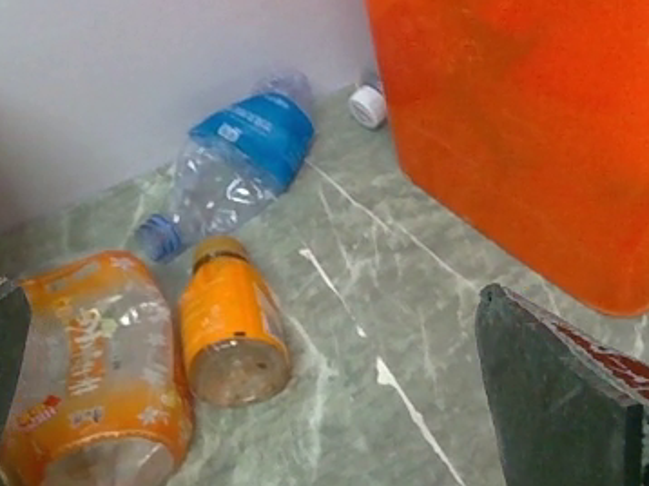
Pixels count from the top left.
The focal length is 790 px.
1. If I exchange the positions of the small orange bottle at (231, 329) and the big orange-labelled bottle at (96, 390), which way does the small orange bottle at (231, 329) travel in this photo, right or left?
Left
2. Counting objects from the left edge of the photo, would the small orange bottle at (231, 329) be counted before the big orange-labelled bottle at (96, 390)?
No
